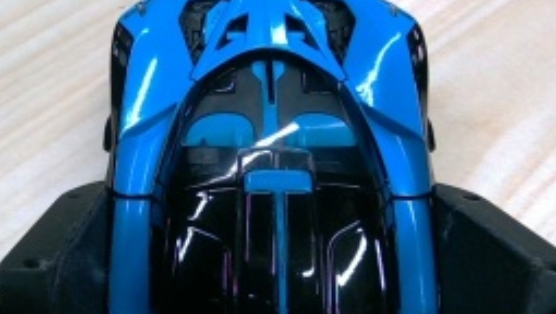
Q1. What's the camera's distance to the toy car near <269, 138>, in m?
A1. 0.085m

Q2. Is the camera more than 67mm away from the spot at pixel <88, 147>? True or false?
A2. true

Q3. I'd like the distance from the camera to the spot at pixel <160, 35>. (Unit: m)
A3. 0.091m

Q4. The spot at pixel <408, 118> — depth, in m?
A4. 0.089m

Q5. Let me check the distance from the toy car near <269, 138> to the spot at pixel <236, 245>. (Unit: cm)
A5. 2.0cm

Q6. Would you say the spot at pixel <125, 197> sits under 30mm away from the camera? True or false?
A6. false

